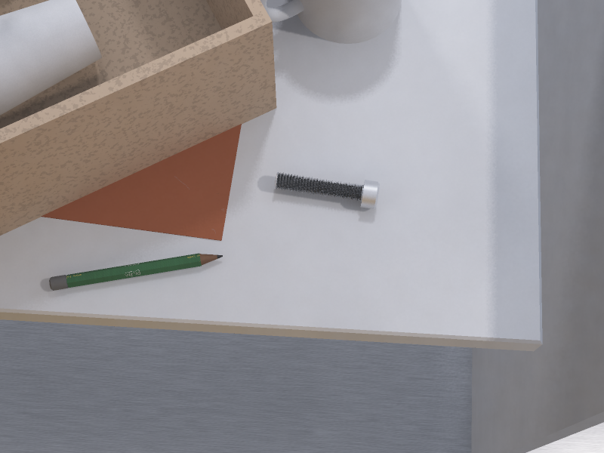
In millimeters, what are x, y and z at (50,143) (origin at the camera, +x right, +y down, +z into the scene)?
(-148, -48, 577)

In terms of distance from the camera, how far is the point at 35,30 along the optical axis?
2.084 feet

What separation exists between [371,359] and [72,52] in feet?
3.225

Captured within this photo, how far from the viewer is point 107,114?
1.897ft

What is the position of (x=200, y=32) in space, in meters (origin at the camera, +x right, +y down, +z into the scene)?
(-0.072, -0.138, 0.701)

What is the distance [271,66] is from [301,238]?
0.116 m

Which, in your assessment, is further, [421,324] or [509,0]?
[509,0]

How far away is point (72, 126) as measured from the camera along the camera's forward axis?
0.571 metres

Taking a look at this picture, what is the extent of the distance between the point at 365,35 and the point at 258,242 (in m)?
0.168

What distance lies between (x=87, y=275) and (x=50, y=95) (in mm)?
136

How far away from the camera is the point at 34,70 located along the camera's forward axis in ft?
2.098

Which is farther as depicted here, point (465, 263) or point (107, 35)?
point (107, 35)

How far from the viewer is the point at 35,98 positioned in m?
0.685

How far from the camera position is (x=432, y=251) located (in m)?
0.655

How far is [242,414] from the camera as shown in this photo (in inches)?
59.47

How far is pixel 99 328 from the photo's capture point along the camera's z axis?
155.1 centimetres
